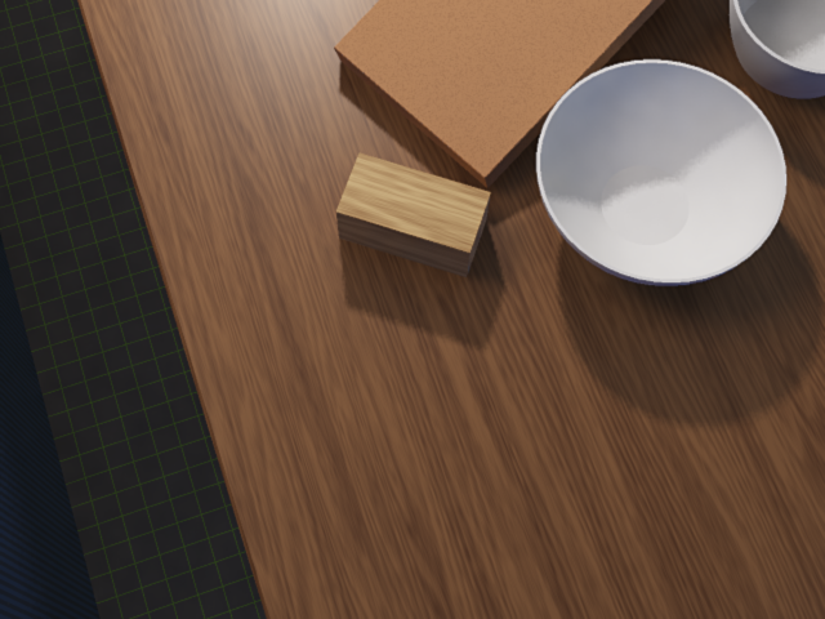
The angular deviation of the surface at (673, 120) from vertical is 48°.
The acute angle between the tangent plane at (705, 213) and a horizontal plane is 33°.
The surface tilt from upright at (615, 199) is 90°.
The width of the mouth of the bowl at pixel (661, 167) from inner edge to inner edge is 13.3 cm.
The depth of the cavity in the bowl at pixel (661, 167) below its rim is 4.7 cm.
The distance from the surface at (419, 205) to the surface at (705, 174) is 17.1 cm.
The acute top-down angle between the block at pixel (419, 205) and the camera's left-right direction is 18°.
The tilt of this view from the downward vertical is 21°.
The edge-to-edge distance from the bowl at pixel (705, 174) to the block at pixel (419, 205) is 2.7 cm.
